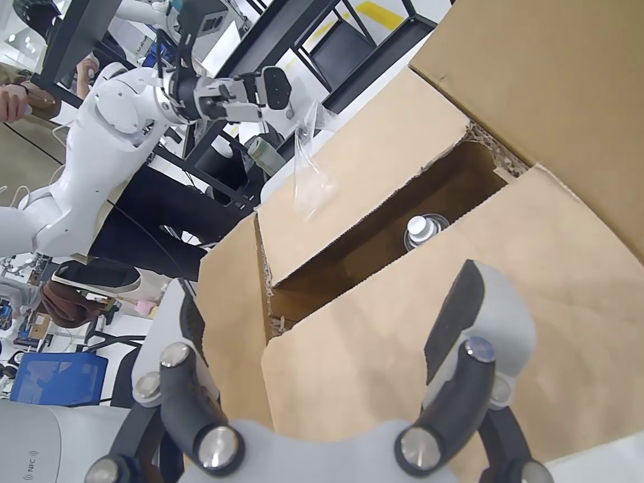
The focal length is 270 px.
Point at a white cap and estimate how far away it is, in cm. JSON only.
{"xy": [421, 227], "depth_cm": 23.0}
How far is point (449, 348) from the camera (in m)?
0.081
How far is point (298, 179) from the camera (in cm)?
29.7
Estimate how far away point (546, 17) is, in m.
0.156
